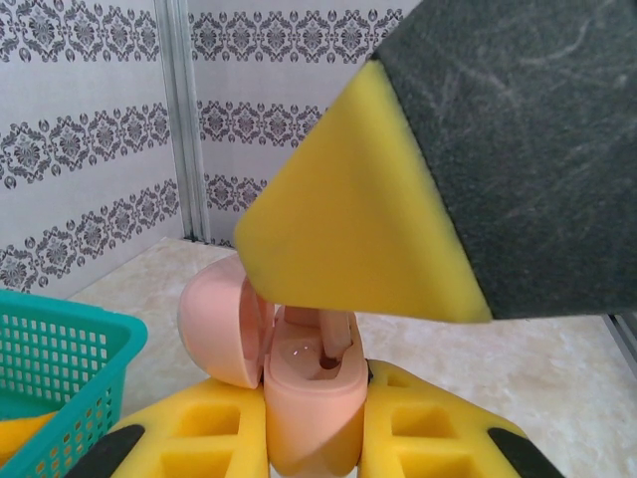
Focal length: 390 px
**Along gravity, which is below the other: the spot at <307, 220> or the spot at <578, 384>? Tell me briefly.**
The spot at <578, 384> is lower.

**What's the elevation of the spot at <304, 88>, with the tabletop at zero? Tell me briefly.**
Its height is 0.263 m.

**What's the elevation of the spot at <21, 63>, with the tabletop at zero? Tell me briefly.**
Its height is 0.299 m.

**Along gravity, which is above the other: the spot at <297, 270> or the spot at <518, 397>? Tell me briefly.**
It's the spot at <297, 270>.

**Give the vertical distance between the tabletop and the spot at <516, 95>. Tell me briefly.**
It's 0.307 m up.

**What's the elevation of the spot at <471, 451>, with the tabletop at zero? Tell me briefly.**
It's 0.259 m up.

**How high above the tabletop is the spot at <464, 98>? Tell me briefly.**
Its height is 0.306 m.

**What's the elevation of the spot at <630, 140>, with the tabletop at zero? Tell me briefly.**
It's 0.303 m up.

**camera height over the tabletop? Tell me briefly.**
The camera is at 0.310 m.

